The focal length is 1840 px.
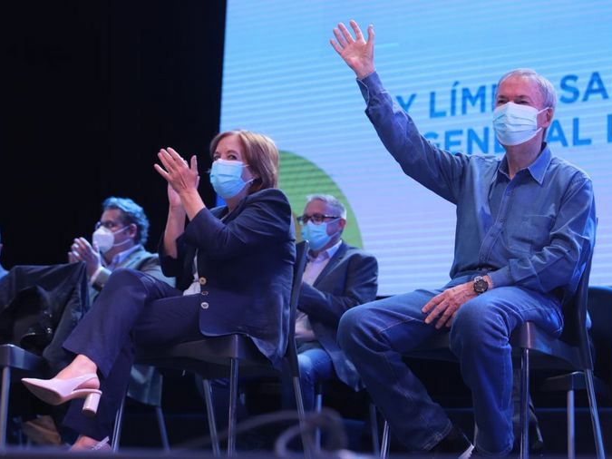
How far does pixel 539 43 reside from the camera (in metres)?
8.20

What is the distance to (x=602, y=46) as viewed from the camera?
25.9 ft

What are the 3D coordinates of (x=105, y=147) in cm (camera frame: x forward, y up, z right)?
(1091, 49, -118)

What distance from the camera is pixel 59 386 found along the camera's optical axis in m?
4.98

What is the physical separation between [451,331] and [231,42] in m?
5.02

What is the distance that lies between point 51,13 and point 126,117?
0.91 m

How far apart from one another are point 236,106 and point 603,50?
249 cm

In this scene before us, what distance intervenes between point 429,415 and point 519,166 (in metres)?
1.01

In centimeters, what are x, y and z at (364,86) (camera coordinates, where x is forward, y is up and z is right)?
(583, 45, 19)

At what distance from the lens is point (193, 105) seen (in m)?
10.5

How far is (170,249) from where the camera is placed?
6.53 metres

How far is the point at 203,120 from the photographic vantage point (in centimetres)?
1046

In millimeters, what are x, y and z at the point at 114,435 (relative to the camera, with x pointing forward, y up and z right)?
(6538, -731, -678)

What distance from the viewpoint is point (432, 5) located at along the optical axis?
8779 mm

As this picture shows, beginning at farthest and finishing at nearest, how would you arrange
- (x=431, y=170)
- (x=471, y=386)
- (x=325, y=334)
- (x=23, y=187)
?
1. (x=23, y=187)
2. (x=325, y=334)
3. (x=431, y=170)
4. (x=471, y=386)

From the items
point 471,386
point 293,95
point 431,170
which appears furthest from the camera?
point 293,95

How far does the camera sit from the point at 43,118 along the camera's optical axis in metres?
11.2

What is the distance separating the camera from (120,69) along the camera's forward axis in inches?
429

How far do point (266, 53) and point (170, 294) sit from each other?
12.2 feet

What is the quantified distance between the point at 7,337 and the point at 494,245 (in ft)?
7.48

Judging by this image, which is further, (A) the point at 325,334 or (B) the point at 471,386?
(A) the point at 325,334

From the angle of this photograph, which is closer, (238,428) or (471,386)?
(238,428)
